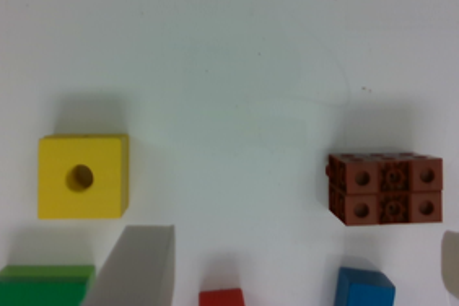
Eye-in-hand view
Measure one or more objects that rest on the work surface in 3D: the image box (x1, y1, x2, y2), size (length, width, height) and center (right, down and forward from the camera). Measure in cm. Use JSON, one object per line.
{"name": "brown block", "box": [326, 155, 378, 195], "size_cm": [2.2, 2.1, 3.9], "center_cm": [7.3, 1.1, 31.9]}
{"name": "brown block", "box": [329, 186, 378, 226], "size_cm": [2.3, 1.9, 3.8], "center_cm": [7.4, 3.0, 32.1]}
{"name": "yellow block", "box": [37, 135, 129, 220], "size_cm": [5.2, 4.9, 3.1], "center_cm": [-8.9, 1.2, 31.4]}

